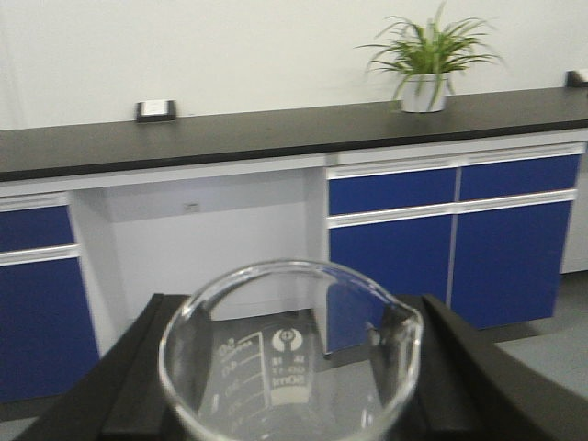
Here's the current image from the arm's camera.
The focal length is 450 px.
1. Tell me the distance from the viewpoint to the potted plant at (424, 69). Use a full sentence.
From where the picture was taken, the potted plant at (424, 69) is about 1.508 m away.
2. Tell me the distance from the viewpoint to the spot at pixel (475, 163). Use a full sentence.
From where the picture was taken, the spot at pixel (475, 163) is about 1.317 m away.
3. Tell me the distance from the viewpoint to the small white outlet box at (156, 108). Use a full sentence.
From where the picture was taken, the small white outlet box at (156, 108) is about 1.752 m away.
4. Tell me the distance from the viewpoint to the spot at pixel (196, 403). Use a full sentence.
From where the picture was taken, the spot at pixel (196, 403) is about 0.095 m away.
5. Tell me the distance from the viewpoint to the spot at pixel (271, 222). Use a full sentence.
From where the picture was taken, the spot at pixel (271, 222) is about 1.643 m away.
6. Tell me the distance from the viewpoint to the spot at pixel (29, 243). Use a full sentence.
From where the picture was taken, the spot at pixel (29, 243) is about 1.189 m away.
